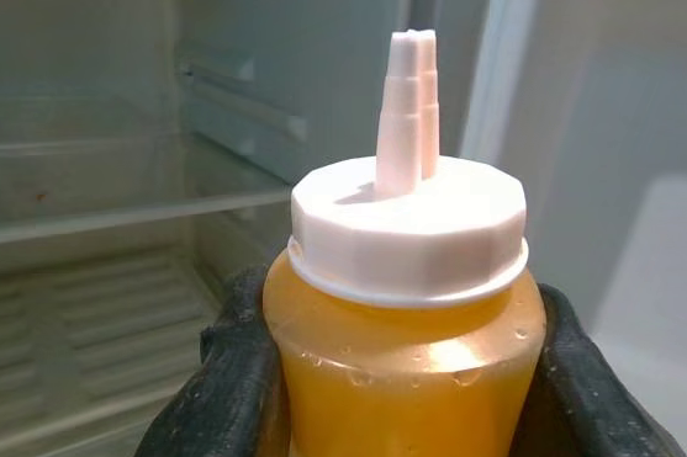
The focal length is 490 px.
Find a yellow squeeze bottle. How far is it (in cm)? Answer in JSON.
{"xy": [405, 308], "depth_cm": 6.3}
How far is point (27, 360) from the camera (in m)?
0.410
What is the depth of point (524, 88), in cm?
24.0
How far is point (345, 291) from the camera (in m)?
0.065
